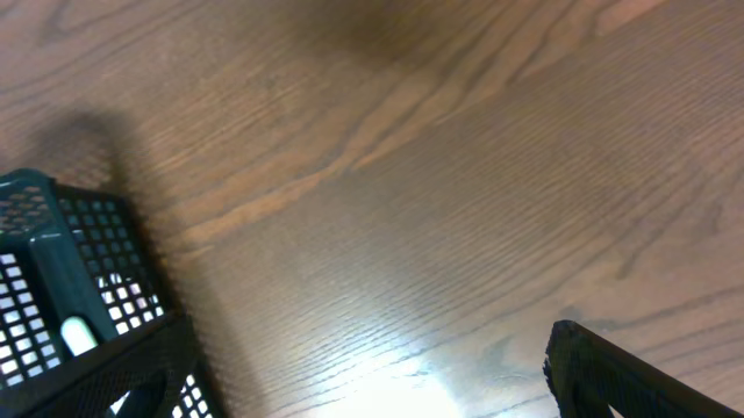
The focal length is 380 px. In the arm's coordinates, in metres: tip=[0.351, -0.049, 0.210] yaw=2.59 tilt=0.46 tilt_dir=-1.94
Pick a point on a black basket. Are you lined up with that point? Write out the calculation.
Black basket: pixel (120, 292)
Spot straight below the gripper: (393, 254)
Error right in the image ≈ -0.199 m
Error up in the image ≈ -0.025 m
Image right, in the arm's axes = (cos(yaw), sin(yaw)) = (cos(2.59), sin(2.59)) = (-0.852, 0.524)
Image up, in the arm's axes = (-sin(yaw), cos(yaw)) = (-0.524, -0.852)
Move = error right * image right + error up * image up = -0.199 * (-0.852, 0.524) + (-0.025) * (-0.524, -0.852) = (0.183, -0.083) m
New position = tip + move = (0.351, -0.049) + (0.183, -0.083) = (0.534, -0.132) m
Distance to move = sqrt(0.183^2 + (-0.083)^2) = 0.201 m
Lined up (within 0.02 m)? 0.201 >= 0.02, so no
